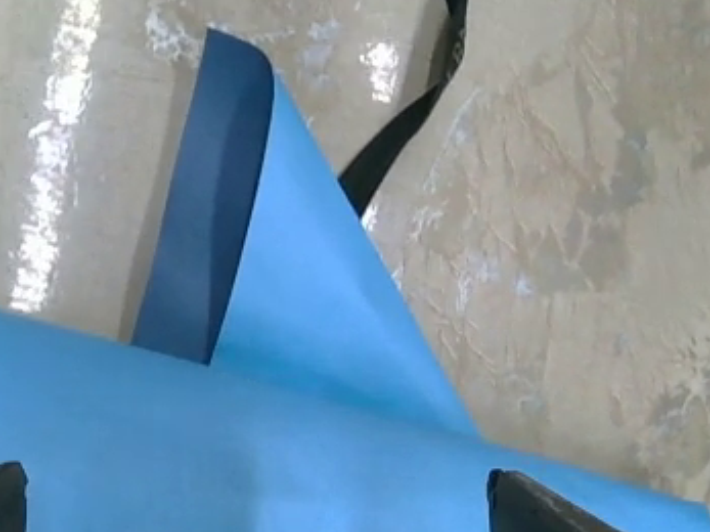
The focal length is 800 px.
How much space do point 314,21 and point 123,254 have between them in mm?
118

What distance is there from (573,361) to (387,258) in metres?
0.096

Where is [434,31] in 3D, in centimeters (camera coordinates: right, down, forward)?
(3.2, -9.4, 33.8)

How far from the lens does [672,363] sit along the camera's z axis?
0.366 meters

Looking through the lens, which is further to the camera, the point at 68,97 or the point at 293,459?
the point at 68,97

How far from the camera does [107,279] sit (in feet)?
0.952

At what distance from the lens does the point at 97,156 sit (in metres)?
0.292

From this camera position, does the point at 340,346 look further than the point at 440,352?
No

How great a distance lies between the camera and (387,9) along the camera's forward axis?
332mm

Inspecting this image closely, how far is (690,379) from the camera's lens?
1.208ft

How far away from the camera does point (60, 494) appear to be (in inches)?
7.78

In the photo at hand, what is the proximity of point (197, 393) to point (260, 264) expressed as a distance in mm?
60

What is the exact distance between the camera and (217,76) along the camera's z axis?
292mm

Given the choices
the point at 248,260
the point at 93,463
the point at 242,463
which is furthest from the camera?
the point at 248,260

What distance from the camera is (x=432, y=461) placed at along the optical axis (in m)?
0.263

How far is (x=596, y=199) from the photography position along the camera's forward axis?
358mm

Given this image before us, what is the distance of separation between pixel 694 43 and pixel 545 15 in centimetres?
7.6

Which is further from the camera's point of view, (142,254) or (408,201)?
(408,201)

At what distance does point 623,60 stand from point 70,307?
256 millimetres

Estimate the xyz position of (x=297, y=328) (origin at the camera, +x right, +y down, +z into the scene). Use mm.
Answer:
(-21, 22, 284)

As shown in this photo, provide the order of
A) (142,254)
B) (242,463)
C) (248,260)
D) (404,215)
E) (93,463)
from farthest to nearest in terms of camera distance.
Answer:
(404,215)
(142,254)
(248,260)
(242,463)
(93,463)

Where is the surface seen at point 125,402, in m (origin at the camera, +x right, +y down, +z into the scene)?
(-0.064, 0.038, 0.215)

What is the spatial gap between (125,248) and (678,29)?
10.29 inches
